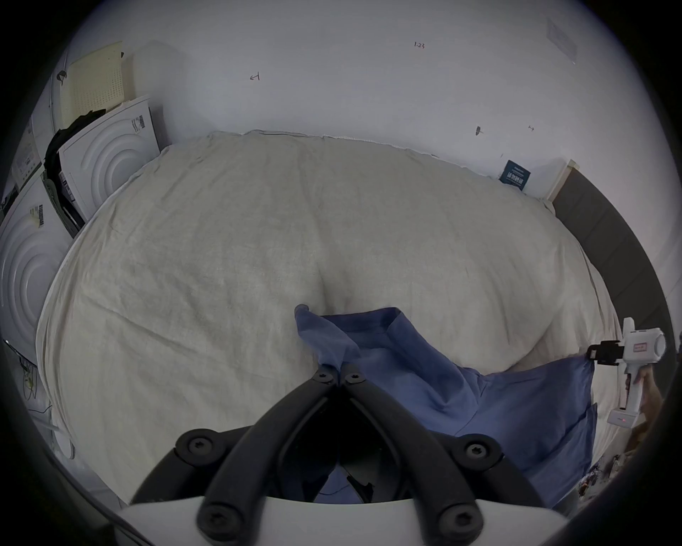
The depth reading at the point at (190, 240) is twenty-seven centimetres.
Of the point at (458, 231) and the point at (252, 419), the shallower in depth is the point at (252, 419).
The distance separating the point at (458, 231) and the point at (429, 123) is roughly sixty-one centimetres.
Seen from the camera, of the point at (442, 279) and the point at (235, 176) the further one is the point at (235, 176).
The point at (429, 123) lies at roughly sixty-three centimetres from the camera.
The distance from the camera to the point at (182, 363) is seventeen centimetres.
